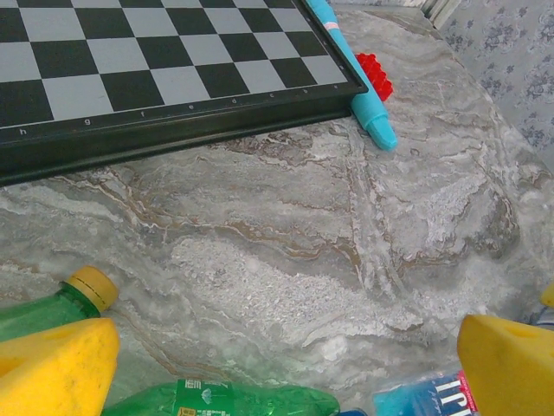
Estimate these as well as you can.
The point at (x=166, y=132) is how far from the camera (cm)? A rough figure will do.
28 centimeters
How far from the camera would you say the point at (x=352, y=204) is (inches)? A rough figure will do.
14 inches
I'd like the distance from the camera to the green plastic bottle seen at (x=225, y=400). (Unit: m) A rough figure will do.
0.18 meters
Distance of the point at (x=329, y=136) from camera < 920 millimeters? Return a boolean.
true
